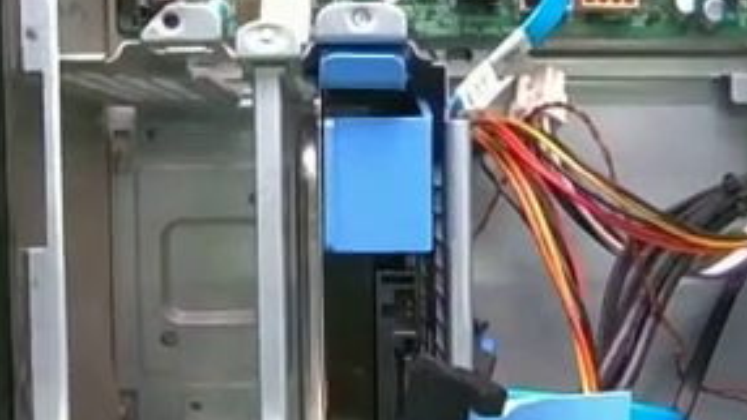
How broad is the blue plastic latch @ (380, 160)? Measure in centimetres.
2.1 centimetres.
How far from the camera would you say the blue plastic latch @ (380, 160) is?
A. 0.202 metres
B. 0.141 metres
A.
